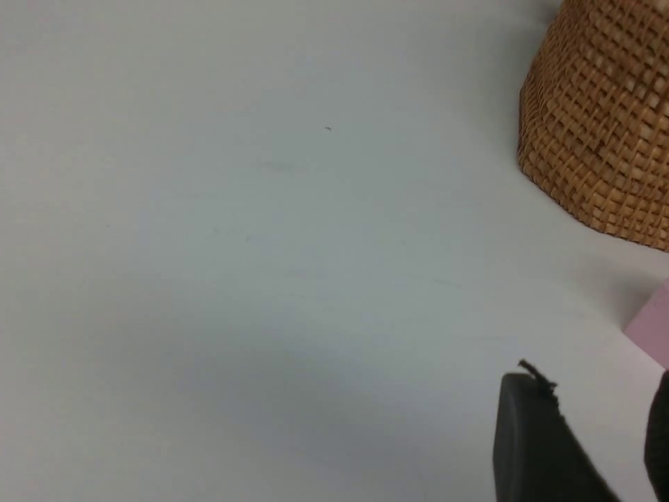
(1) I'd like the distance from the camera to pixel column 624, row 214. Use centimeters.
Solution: 34.2
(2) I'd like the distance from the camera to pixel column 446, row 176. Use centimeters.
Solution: 36.1
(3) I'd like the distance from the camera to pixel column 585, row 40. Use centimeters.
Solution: 33.4
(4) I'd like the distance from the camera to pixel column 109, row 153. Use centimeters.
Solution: 31.4
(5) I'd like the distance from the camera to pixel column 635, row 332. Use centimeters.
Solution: 29.6
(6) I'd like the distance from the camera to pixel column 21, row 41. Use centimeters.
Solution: 36.5
